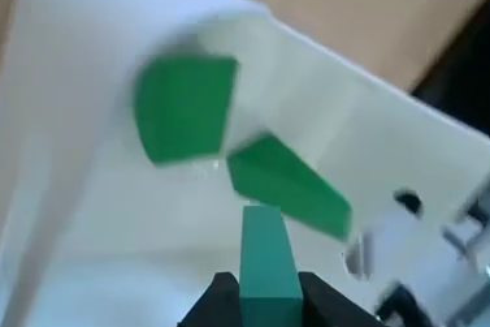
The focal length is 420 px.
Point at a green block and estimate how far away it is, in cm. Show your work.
Location: (267, 295)
Edges: (239, 297), (302, 297)
Size in pixels = 302 − 239 = 63 px
Actual size ≈ 1.3 cm
Distance from the camera = focal length × actual size / size in pixels = 420 × 1.3 / 63 = 8.7 cm
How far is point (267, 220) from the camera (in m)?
0.128
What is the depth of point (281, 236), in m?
0.116
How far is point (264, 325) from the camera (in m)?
0.086
